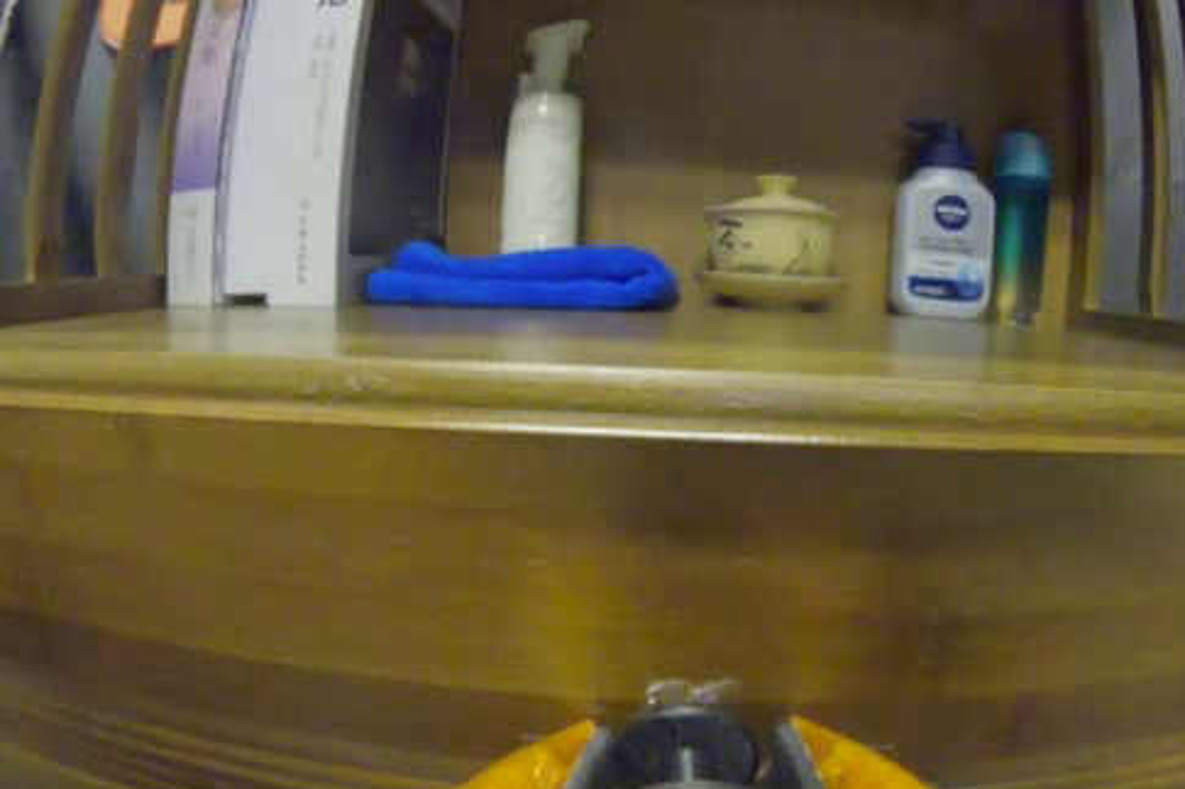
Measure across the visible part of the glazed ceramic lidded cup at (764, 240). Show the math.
True size ~ 6.8 cm
Edges: (706, 237), (833, 244)
Size in the image = sqrt((833 - 706)**2 + (244 - 237)**2) = 127 px
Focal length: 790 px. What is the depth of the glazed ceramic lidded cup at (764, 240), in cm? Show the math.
Distance from the camera = focal length * true size / size in the image = 790 * 6.8 / 127 = 42.3 cm
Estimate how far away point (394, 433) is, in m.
0.133
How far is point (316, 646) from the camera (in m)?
0.139
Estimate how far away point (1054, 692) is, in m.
0.146
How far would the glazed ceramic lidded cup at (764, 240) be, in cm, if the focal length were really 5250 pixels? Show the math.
Distance from the camera = focal length * true size / size in the image = 5250 * 6.8 / 127 = 281.1 cm
